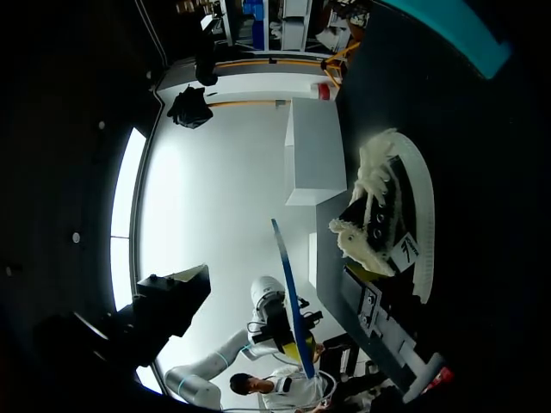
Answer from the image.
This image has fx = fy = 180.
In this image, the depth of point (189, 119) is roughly 1.26 m.
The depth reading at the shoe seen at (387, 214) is 0.17 m.
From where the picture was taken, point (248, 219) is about 1.60 m away.
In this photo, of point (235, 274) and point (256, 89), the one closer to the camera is point (235, 274).
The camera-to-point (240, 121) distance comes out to 1.79 m.
